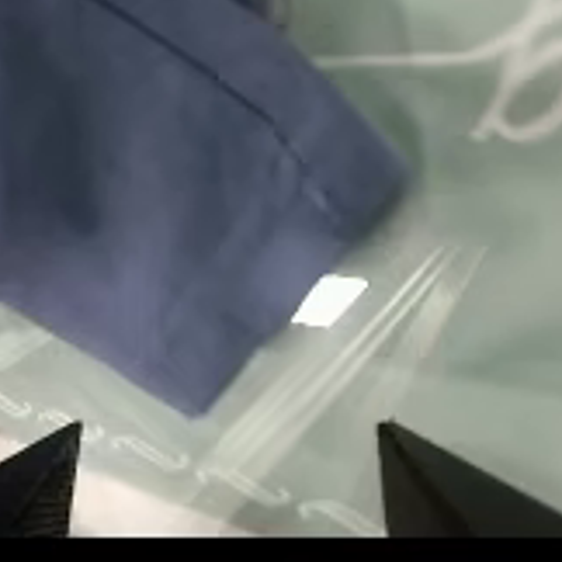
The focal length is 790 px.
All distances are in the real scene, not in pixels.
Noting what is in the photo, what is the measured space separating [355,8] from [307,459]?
0.12 m

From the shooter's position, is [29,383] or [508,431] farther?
[29,383]

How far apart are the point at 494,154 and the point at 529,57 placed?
0.02 m

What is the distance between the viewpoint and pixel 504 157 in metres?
0.14

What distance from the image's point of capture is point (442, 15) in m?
0.14

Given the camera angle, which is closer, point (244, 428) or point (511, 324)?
point (511, 324)

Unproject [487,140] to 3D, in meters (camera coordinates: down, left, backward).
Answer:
(-0.025, -0.036, -0.143)

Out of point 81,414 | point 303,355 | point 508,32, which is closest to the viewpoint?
point 508,32

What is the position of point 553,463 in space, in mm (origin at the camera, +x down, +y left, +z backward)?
(38, -57, -171)

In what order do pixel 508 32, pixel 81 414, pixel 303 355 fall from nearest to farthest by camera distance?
1. pixel 508 32
2. pixel 303 355
3. pixel 81 414

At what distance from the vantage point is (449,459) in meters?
0.17

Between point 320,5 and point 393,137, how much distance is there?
28mm

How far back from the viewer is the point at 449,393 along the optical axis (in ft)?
0.58

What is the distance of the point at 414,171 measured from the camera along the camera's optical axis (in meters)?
0.15

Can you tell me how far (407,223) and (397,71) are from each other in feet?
0.10

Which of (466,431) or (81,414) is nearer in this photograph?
(466,431)

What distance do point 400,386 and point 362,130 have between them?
6.2 cm

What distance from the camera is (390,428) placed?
0.626 ft

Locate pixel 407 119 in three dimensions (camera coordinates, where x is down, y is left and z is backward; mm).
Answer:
(-30, -23, -149)

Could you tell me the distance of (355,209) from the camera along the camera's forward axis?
0.537ft

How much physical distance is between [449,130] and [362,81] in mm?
19

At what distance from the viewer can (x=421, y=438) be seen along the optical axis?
0.601 ft

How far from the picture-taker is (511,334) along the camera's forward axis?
0.526 ft
